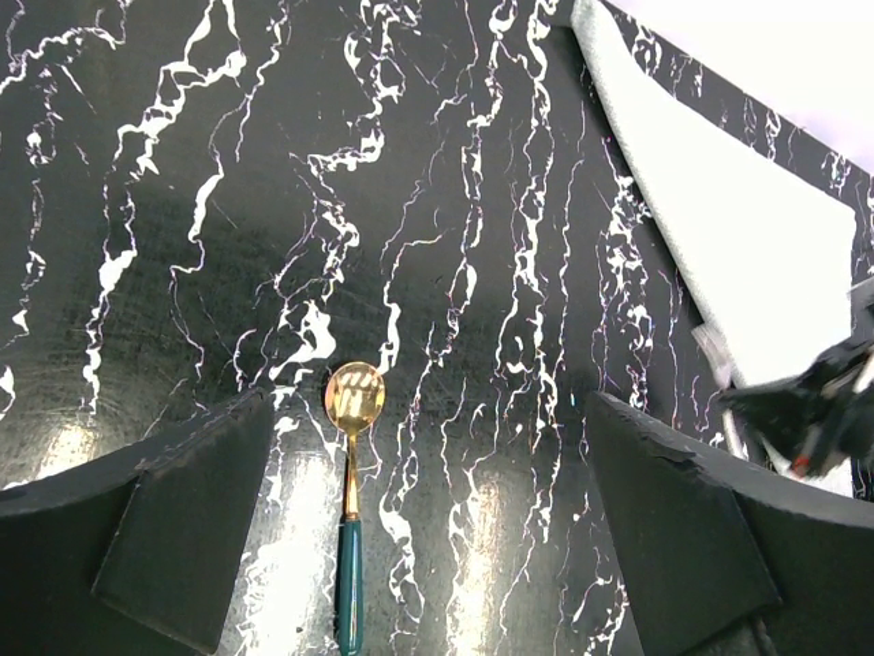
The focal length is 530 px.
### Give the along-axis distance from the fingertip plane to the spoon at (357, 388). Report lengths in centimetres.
Counting only the direction the gripper points, the spoon at (357, 388) is ahead of the jaw tips by 11.4 cm.

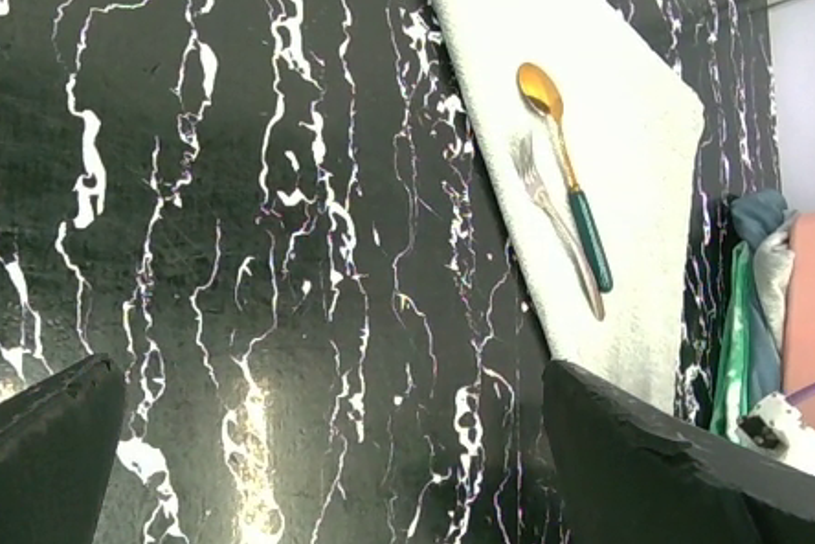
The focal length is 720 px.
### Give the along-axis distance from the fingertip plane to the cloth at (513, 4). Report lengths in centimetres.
Counting only the direction the gripper points, the cloth at (513, 4) is ahead of the jaw tips by 40.5 cm.

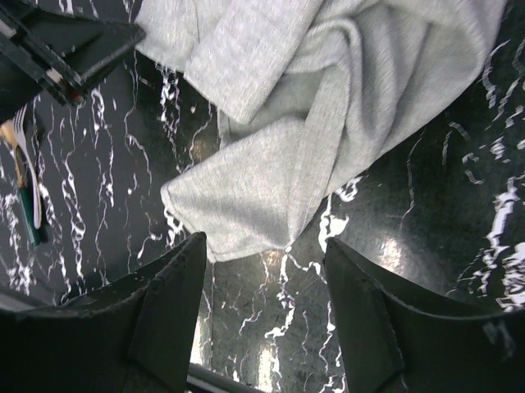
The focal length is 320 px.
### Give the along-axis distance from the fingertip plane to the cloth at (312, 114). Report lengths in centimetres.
Counting only the direction the gripper points, the cloth at (312, 114) is ahead of the jaw tips by 11.4 cm.

